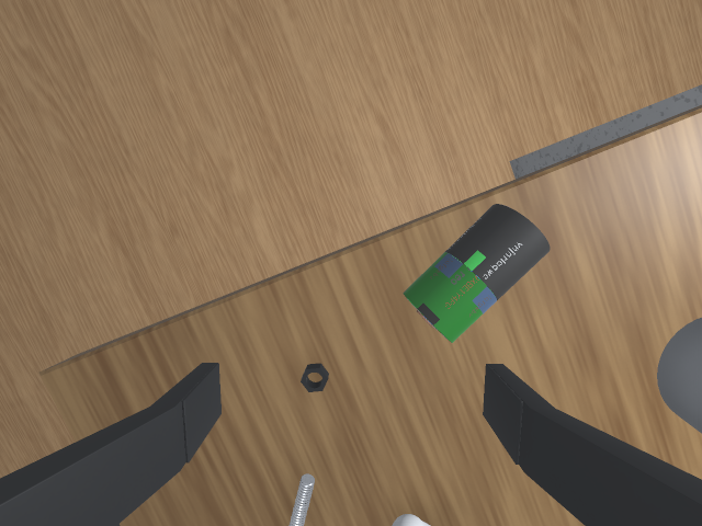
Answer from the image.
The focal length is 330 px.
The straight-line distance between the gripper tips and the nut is 58 mm.
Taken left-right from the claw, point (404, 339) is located 28 mm right.
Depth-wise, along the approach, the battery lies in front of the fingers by 21 mm.
